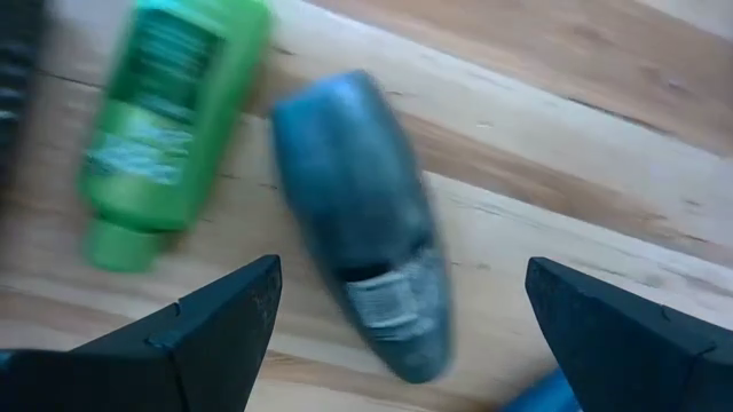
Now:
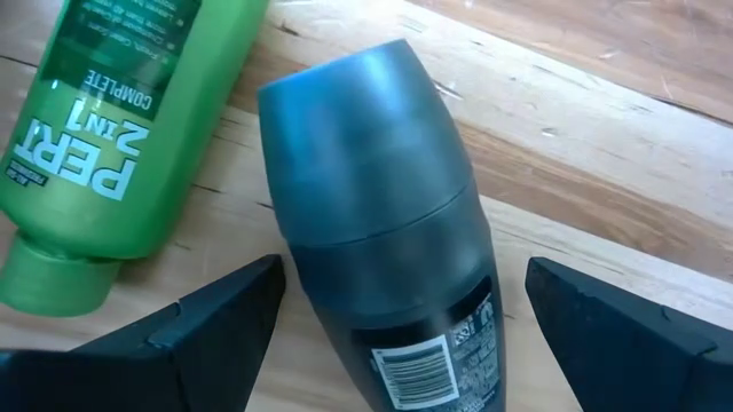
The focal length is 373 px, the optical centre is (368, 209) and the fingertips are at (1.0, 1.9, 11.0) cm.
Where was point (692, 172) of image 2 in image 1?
[586, 150]
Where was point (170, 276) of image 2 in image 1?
[199, 243]
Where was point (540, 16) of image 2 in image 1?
[473, 36]
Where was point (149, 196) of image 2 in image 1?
[190, 183]
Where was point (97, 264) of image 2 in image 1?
[151, 234]
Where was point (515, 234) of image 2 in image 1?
[461, 201]
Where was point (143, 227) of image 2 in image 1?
[187, 205]
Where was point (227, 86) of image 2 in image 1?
[240, 98]
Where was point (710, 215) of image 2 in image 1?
[601, 182]
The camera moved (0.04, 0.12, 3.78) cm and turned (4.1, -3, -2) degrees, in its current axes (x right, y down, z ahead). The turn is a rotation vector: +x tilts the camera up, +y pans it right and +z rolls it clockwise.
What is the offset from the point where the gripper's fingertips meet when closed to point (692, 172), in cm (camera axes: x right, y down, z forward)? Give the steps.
In image 1: (586, 150)
Lens distortion: small
With the camera's turn undone = (586, 150) rotated by (-4.1, 3, 2) degrees = (613, 184)
Shift in x = 613 − 692 = -79 px
Pixels from centre = 613 − 368 = 245 px
Depth = (focal length × move right − pixels from centre × move ahead) / shift = (373 × 0.04 − 245 × 3.78) / (-79) = (14.92 − 926.1) / (-79) = -911.18 / (-79) = 11.5 cm
Right of the camera = (x − centre x) × depth / focal length = (692 − 368) × 11.5 / 373 = 10.0 cm
Down from the camera = (y − centre y) × depth / focal length = (172 − 209) × 11.5 / 373 = -1.1 cm
From the fingertips = (right, down, depth) − fingertips = (10.0, -1.1, 11.5) − (1.0, 1.9, 11.0) = (9.0, -3.0, 0.5) cm
If I closed now, would that point be between the fingertips? no
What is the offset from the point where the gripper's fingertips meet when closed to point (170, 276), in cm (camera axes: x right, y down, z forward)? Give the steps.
In image 1: (199, 243)
Lens distortion: small
With the camera's turn undone = (199, 243) rotated by (-4.1, 3, 2) degrees = (219, 264)
Shift in x = 219 − 170 = 49 px
Pixels from centre = 219 − 368 = -149 px
Depth = (focal length × move right − pixels from centre × move ahead) / shift = (373 × 0.04 − (-149) × 3.78) / 49 = (14.92 − (-563.22)) / 49 = 578.14 / 49 = 11.8 cm
Right of the camera = (x − centre x) × depth / focal length = (170 − 368) × 11.8 / 373 = -6.3 cm
Down from the camera = (y − centre y) × depth / focal length = (276 − 209) × 11.8 / 373 = 2.1 cm
From the fingertips = (right, down, depth) − fingertips = (-6.3, 2.1, 11.8) − (1.0, 1.9, 11.0) = (-7.3, 0.2, 0.8) cm
If I closed now, would that point be between the fingertips? no
